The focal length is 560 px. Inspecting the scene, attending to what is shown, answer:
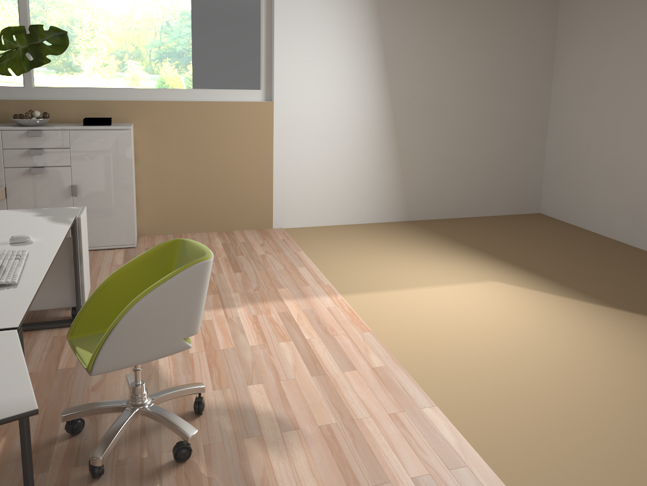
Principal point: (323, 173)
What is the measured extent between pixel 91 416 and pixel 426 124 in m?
4.47

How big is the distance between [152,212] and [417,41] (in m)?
3.22

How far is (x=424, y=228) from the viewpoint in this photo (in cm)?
594

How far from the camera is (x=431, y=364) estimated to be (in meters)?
3.09

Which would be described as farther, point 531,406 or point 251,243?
point 251,243

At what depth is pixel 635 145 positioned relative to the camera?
5.38 meters

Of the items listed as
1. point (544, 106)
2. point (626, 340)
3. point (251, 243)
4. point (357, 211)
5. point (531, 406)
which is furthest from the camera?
point (544, 106)

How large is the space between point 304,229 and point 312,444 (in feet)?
11.3

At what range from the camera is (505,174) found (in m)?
6.50

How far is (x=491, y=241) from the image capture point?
5.50m

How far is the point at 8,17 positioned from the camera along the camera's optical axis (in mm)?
4843

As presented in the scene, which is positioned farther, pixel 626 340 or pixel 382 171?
pixel 382 171

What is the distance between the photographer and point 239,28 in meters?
5.43

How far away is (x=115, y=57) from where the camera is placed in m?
5.15

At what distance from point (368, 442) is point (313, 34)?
13.3ft

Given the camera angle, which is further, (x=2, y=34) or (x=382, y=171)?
(x=382, y=171)

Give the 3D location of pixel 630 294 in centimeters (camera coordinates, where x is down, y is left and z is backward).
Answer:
(91, -231, -419)

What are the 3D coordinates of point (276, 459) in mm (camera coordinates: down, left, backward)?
(1174, 194, -2294)

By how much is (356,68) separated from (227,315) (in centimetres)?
305

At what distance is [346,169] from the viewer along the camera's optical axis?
590 cm

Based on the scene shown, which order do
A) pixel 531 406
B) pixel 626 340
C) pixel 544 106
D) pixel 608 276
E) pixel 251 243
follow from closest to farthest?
pixel 531 406
pixel 626 340
pixel 608 276
pixel 251 243
pixel 544 106

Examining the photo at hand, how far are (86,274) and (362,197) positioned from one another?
10.3 ft

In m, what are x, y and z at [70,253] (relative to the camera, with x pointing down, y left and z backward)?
(0.49, 1.56, -3.43)
